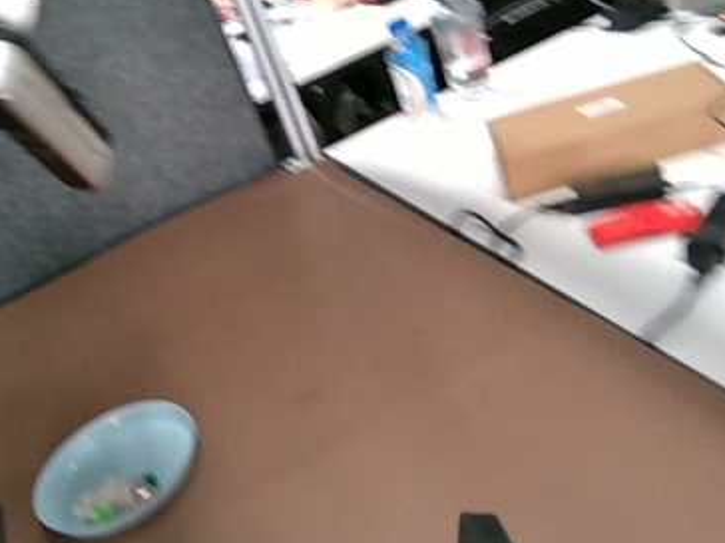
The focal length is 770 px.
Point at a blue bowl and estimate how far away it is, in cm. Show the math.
Pixel: (118, 470)
Endpoints: (39, 522), (194, 420)
Apparent span = sqrt((194 - 39)**2 + (522 - 420)**2) = 186 px
Real span ~ 18.4 cm
Distance = focal length * real span / apparent span = 770 * 18.4 / 186 = 76.2 cm
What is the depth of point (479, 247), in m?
0.989
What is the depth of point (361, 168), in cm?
133.4
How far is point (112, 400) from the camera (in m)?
0.971
